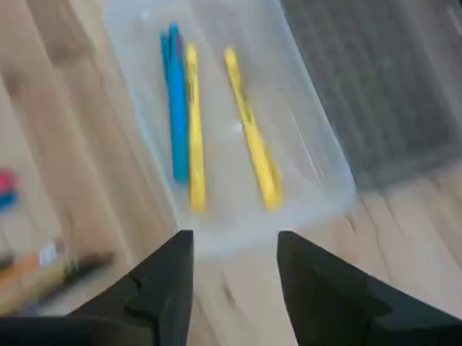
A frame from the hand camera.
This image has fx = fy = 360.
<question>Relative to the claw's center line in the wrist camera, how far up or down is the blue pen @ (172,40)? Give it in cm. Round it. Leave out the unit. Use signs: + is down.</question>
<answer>-6</answer>
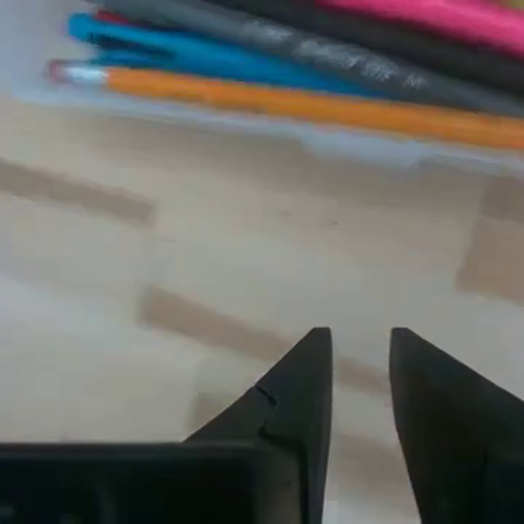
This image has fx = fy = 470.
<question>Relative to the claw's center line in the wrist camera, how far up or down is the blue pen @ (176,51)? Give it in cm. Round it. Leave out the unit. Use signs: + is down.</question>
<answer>-6</answer>
